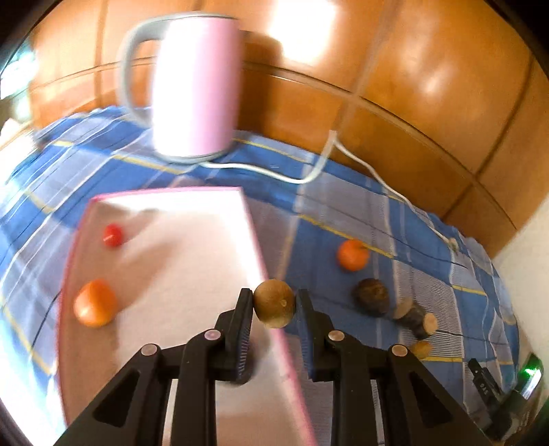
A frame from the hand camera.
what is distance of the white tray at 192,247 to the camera 212 mm.
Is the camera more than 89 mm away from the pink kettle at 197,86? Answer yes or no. Yes.
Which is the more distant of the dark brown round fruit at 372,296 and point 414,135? Point 414,135.
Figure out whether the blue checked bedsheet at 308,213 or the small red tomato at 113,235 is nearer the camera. The small red tomato.
